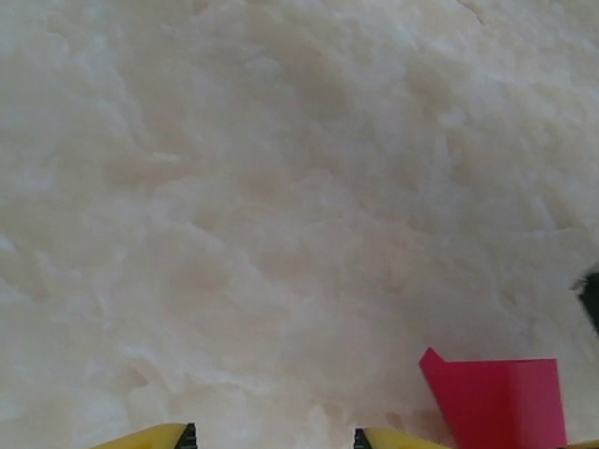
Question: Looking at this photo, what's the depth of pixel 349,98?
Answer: About 32.4 centimetres

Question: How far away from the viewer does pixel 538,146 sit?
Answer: About 38.6 centimetres

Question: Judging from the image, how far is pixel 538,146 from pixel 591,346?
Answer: About 14.3 centimetres

